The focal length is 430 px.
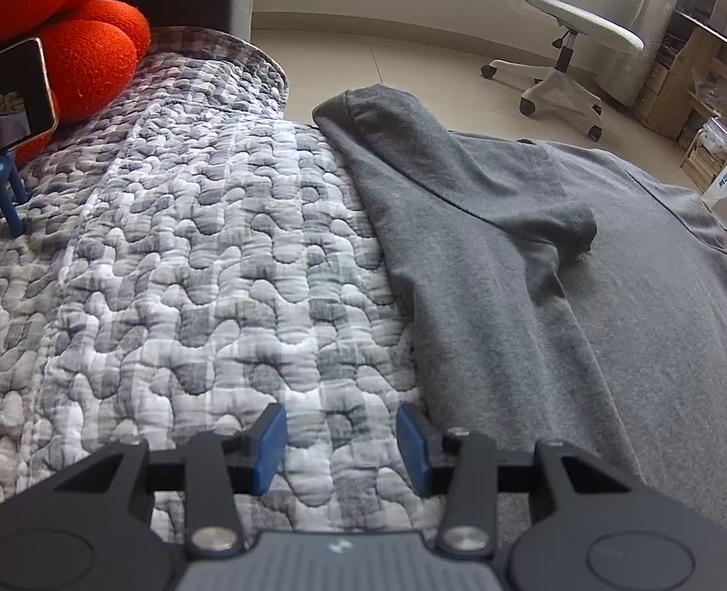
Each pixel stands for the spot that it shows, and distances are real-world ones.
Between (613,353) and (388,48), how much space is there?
1879mm

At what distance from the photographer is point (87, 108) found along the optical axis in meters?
0.308

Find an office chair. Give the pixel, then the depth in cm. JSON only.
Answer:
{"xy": [569, 27], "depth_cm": 128.0}

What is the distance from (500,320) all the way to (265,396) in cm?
12.2

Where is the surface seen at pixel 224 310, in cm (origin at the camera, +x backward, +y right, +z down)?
(-20.2, -6.8, 0.7)

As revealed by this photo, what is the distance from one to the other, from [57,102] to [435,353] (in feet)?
1.217

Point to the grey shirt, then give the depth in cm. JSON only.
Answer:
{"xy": [604, 322], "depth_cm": 23.8}

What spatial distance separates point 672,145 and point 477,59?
1143mm

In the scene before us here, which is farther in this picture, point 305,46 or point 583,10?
point 305,46

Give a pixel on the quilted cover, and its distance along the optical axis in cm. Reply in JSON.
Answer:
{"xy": [185, 275], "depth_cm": 21.4}

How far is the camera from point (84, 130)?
1.081ft

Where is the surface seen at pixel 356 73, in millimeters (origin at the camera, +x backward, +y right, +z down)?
(-1457, -15, -829)

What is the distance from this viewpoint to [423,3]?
1698 mm

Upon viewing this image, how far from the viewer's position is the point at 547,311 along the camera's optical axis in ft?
0.739

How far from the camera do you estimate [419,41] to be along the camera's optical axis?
1839 mm

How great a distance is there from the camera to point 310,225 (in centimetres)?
25.0

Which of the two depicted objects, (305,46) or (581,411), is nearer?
(581,411)

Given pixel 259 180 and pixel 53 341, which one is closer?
pixel 53 341

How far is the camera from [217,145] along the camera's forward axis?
1.007 feet

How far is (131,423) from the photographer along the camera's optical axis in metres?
0.161
